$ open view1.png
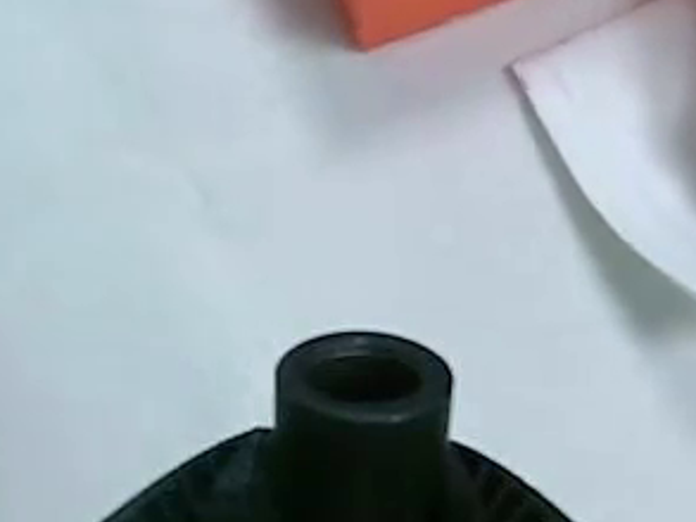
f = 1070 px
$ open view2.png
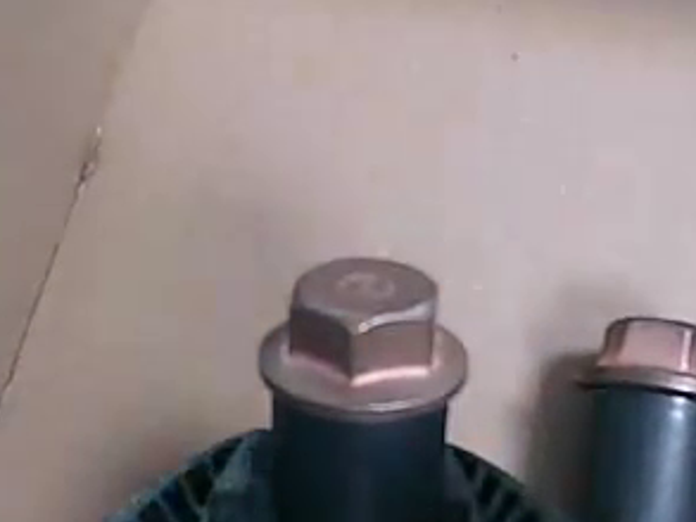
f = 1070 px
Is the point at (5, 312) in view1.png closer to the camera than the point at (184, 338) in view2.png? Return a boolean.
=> False
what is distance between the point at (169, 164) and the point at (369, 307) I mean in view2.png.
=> ~72 millimetres.
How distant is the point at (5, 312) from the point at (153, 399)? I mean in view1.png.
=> ~48 millimetres.
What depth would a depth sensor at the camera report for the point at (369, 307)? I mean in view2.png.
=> ~110 millimetres.
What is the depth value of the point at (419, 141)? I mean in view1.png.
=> ~308 millimetres.
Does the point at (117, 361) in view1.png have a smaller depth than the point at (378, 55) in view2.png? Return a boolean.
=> False
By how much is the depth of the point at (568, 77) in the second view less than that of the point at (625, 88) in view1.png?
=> 141 millimetres.
